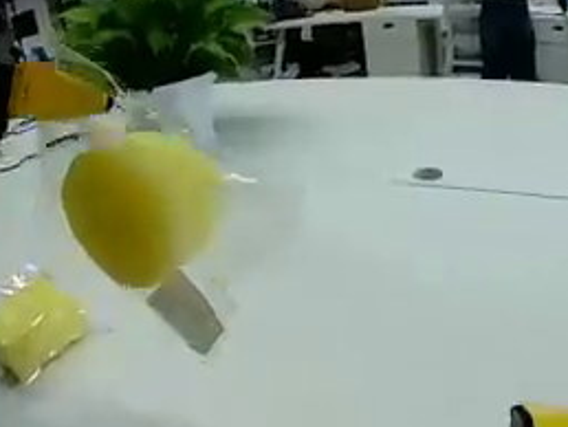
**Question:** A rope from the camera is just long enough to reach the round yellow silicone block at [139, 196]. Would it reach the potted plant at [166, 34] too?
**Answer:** No

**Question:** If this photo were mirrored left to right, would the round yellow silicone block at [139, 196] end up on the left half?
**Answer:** No

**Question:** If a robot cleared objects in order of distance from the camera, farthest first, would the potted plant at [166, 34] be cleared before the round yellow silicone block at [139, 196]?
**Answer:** Yes

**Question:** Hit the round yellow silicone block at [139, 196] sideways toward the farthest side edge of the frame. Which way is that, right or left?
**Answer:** Right

